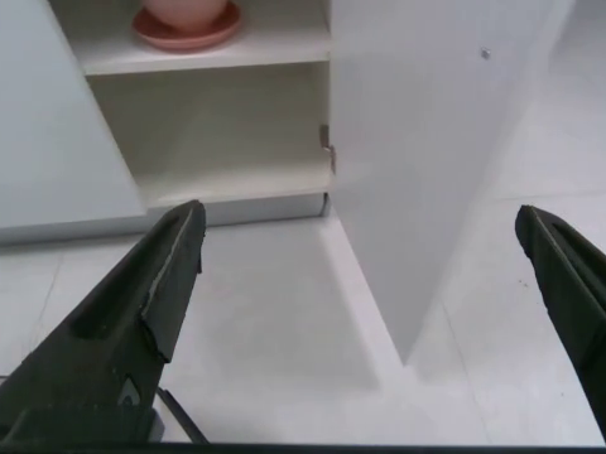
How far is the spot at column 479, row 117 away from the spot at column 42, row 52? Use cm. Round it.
60 centimeters

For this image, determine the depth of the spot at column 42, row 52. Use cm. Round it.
60 centimeters

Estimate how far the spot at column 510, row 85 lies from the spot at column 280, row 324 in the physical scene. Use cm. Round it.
63 centimeters

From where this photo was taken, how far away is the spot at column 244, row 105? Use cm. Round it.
101 centimeters

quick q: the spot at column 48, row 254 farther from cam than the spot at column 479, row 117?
Yes

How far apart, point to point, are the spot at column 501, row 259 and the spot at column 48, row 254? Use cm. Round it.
100 centimeters

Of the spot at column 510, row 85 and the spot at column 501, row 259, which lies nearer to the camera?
The spot at column 510, row 85

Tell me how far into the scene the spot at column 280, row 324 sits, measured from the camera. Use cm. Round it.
80 centimeters

